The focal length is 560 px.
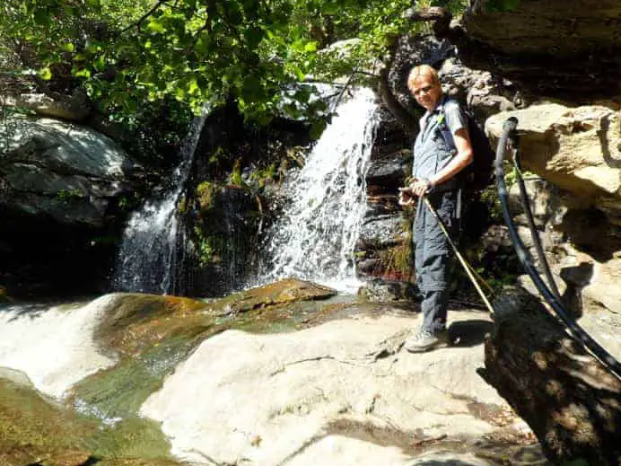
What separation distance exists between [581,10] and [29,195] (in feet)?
37.2

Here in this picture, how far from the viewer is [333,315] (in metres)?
6.53

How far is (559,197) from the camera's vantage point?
7.23 metres

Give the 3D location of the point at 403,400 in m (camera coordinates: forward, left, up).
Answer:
(4.32, -0.70, -1.27)

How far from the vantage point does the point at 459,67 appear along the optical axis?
376 inches

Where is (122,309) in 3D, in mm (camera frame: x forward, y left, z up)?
(7198, 2457, -994)

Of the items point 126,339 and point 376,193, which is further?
point 376,193

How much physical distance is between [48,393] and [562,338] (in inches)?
210

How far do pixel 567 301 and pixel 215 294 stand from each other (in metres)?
6.70

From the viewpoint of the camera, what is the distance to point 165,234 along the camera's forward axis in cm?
1167

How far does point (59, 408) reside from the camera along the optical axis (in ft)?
18.0

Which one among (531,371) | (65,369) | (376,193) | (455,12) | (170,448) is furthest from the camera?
(455,12)

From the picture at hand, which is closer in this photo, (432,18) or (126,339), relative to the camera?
(432,18)

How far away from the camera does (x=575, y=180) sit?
611 centimetres

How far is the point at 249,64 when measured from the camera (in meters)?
2.59

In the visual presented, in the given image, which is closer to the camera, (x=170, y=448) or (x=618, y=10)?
(x=618, y=10)

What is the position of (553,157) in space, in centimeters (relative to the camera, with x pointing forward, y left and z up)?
(616, -259, 81)

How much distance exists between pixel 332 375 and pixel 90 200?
892cm

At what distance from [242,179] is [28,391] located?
659 centimetres

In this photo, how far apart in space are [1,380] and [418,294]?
5.70 meters

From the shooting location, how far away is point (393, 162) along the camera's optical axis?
949cm

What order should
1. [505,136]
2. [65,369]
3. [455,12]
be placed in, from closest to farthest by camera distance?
[505,136], [65,369], [455,12]

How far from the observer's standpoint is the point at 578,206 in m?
6.63
